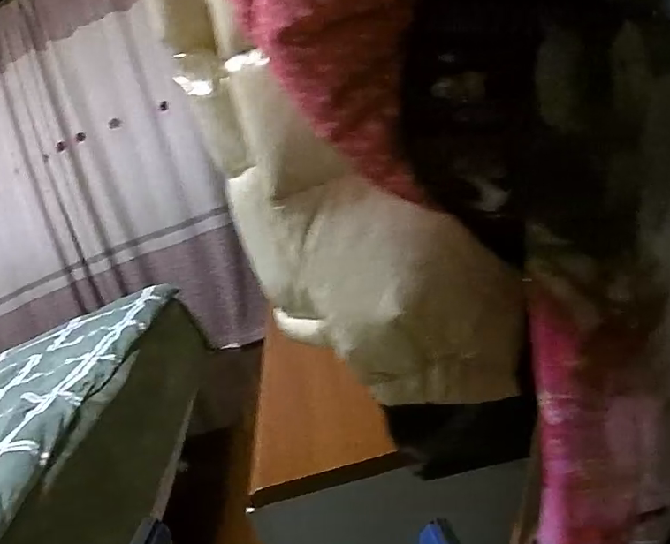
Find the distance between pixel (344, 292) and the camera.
27.0 cm

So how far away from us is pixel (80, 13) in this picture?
263.7 cm

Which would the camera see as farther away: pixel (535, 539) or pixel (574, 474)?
pixel (535, 539)

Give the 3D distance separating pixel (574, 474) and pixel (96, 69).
315.4 cm

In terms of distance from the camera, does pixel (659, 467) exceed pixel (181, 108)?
no

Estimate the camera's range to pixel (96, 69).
271.6 cm

